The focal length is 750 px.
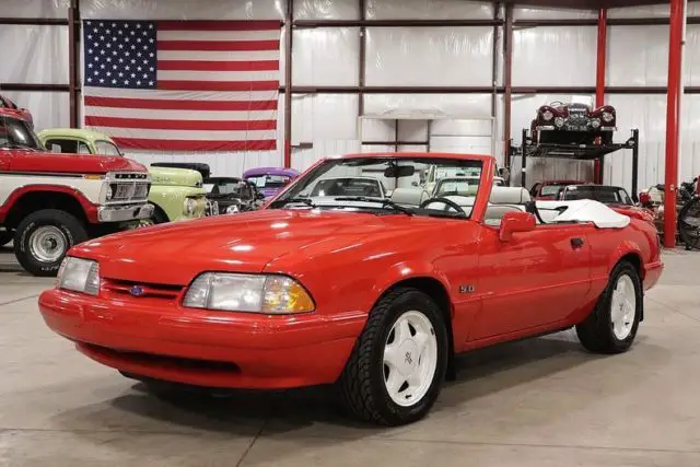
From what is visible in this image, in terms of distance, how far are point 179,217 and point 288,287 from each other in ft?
30.5

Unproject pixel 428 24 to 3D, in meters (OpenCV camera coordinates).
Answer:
(2.00, -5.34, 19.27)

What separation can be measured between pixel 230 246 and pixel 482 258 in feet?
4.33

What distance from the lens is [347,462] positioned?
295 cm

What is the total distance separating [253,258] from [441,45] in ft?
56.4

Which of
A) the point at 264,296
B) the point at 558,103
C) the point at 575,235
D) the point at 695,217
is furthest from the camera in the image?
the point at 558,103

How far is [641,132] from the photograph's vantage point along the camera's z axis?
19047mm

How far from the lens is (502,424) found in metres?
3.48

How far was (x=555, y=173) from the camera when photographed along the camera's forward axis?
19.7 metres

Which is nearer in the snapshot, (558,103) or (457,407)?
(457,407)

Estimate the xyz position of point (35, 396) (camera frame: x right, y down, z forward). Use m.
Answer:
(-1.62, 0.84, 3.90)

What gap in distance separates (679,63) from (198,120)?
36.8 ft

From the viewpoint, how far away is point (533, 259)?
4121 mm

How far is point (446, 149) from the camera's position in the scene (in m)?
20.1

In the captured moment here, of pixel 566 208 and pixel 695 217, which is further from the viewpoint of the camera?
pixel 695 217

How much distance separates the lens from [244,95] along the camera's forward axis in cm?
1919

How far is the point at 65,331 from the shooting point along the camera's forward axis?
336cm

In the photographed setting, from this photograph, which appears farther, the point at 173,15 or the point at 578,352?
the point at 173,15

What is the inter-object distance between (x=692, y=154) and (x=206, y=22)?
12606mm

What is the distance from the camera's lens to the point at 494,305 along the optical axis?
3861mm

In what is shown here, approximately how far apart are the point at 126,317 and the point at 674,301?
6308 millimetres

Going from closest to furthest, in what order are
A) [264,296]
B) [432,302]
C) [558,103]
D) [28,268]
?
[264,296]
[432,302]
[28,268]
[558,103]

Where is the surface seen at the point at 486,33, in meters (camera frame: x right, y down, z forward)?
(3.49, -5.13, 19.31)
